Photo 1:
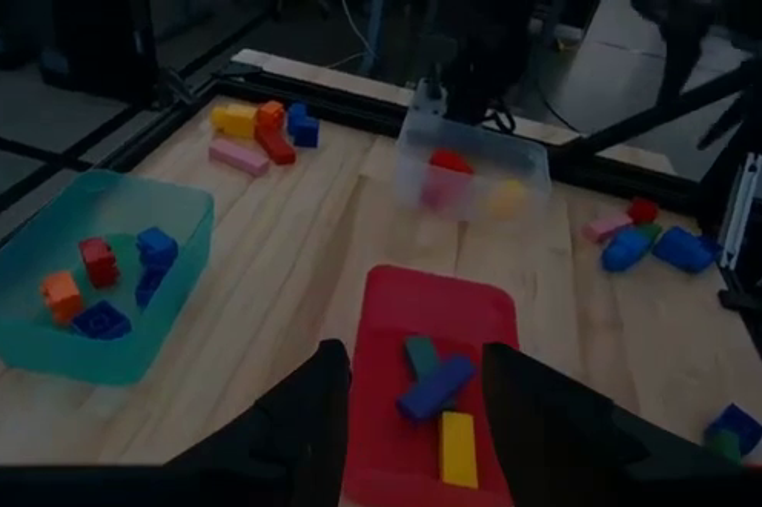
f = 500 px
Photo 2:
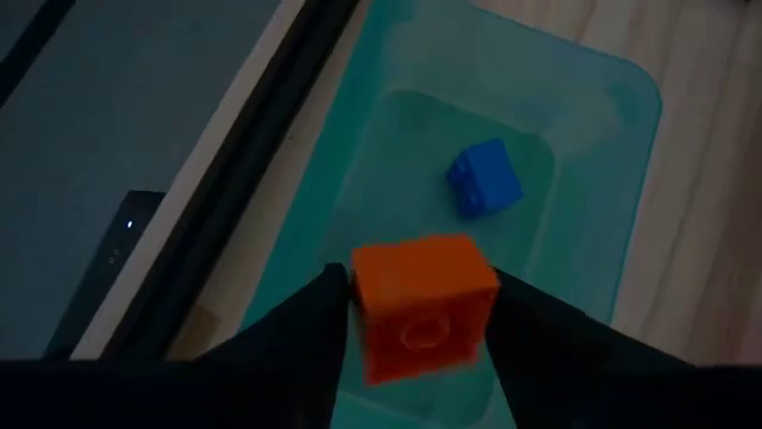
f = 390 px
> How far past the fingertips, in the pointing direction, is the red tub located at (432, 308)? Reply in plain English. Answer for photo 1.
The red tub located at (432, 308): 313mm.
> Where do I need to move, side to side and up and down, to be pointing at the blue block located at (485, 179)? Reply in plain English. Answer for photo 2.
37mm to the right and 11mm up in the gripper's frame.
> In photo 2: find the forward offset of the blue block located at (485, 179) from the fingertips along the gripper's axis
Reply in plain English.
Around 78mm to go.
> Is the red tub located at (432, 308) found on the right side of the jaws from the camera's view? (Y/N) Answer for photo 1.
Y
